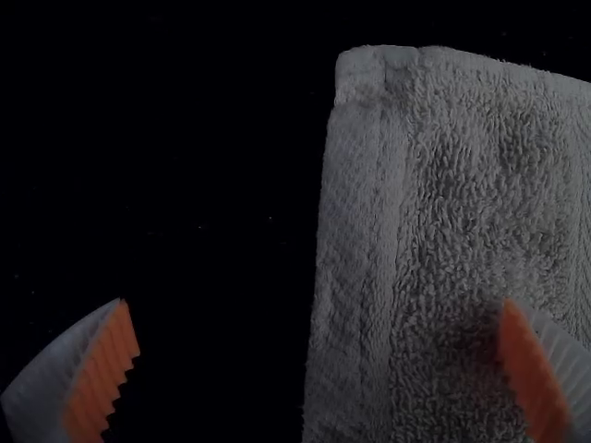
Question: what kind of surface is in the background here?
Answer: It's a plain, very dark, almost black surface with a few tiny specks.

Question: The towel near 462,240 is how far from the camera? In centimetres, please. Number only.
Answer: 11.8

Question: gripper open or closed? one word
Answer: Open

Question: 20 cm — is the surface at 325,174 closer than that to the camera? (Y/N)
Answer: Y.

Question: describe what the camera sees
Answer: A grey terry towel with a flat woven border lies on the right over a black surface, with two orange-padded gripper fingers at the lower edges.

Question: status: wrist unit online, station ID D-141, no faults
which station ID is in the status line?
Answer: The station ID is D-141.

